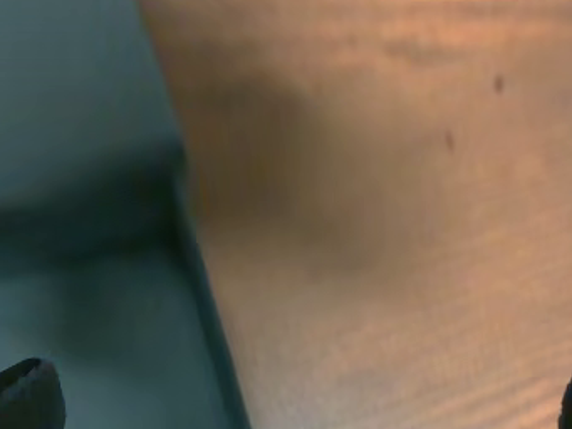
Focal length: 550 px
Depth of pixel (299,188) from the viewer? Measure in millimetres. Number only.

212

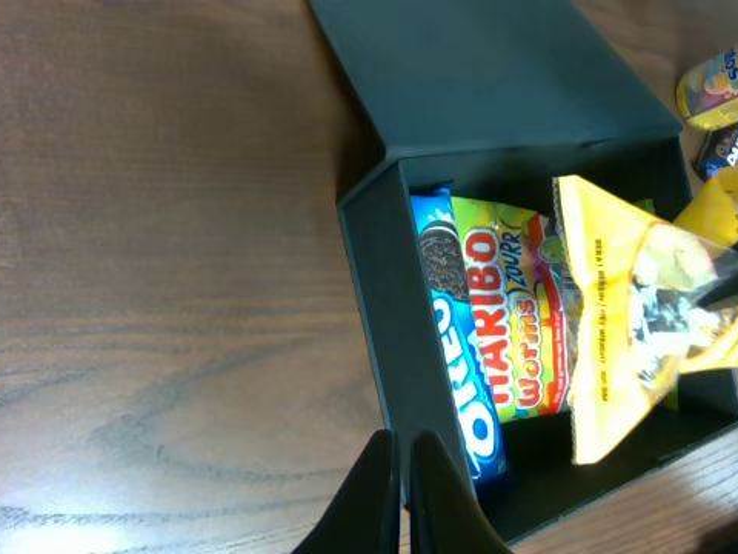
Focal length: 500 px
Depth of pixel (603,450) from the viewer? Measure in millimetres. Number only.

189

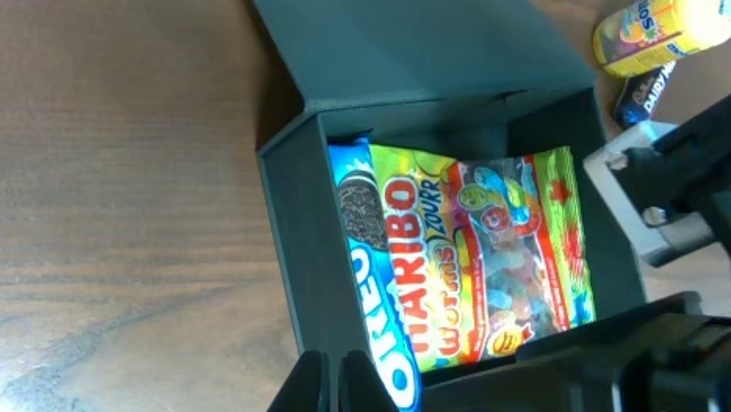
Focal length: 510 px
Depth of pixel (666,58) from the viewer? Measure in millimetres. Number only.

423

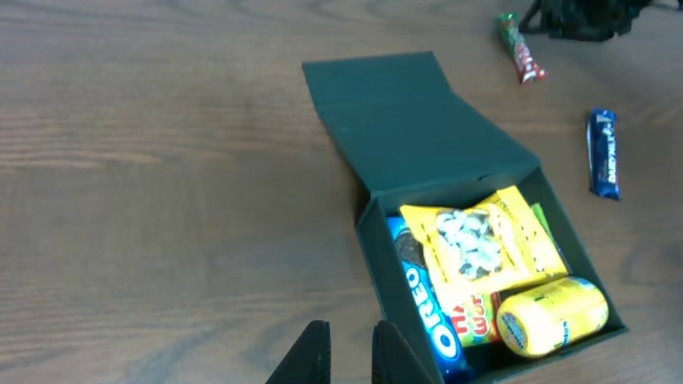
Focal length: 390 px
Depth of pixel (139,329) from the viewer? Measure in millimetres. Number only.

354

